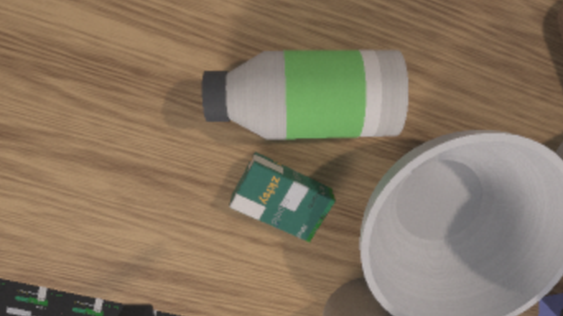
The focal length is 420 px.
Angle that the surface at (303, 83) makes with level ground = 27°
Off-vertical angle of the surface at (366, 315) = 2°
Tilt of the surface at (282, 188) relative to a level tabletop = 1°
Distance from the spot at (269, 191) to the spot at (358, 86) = 3.7 inches
